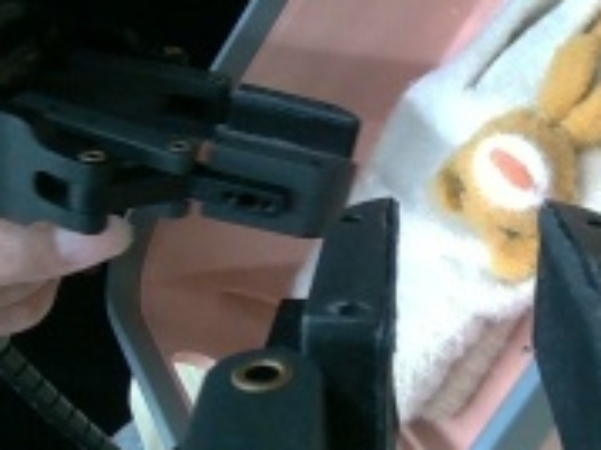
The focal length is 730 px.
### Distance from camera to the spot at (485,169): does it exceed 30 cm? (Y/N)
N

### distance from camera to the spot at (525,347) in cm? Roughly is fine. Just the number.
23

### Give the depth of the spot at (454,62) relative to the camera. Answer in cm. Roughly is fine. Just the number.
25

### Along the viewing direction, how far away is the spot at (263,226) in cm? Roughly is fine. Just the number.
21

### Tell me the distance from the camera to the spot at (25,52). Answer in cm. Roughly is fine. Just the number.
21

